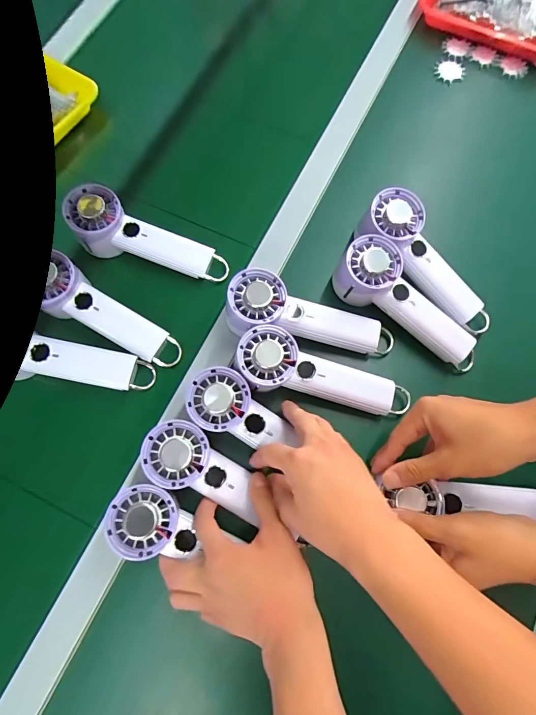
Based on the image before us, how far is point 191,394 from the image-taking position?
375 millimetres

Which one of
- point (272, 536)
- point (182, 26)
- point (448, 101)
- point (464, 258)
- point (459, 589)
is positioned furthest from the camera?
point (182, 26)

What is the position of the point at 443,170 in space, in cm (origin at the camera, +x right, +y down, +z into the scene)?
(30.0, -32.1, 64.4)

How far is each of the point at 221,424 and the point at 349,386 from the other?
5.55 inches

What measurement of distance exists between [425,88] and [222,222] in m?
0.657

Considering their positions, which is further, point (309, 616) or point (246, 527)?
point (246, 527)

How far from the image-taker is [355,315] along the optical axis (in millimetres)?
437

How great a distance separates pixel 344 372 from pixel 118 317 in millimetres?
264

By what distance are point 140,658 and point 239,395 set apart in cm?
28.0

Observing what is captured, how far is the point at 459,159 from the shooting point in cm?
62.4

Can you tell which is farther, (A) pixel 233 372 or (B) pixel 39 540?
(B) pixel 39 540

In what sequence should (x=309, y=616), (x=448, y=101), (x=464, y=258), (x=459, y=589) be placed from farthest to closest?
(x=464, y=258) → (x=448, y=101) → (x=309, y=616) → (x=459, y=589)

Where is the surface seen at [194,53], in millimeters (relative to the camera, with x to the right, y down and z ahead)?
(-283, -1173, 1448)

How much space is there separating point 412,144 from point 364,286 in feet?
1.216

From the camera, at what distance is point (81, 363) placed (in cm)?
42.0

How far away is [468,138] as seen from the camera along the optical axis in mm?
595

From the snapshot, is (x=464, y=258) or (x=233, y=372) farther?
(x=464, y=258)

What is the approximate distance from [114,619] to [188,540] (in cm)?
13.3

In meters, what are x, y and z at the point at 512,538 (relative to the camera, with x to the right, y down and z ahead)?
(0.193, 0.143, 0.295)

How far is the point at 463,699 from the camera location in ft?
0.681

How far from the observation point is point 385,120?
60.2cm

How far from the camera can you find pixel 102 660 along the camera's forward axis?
0.370 m

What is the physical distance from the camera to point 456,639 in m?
0.216
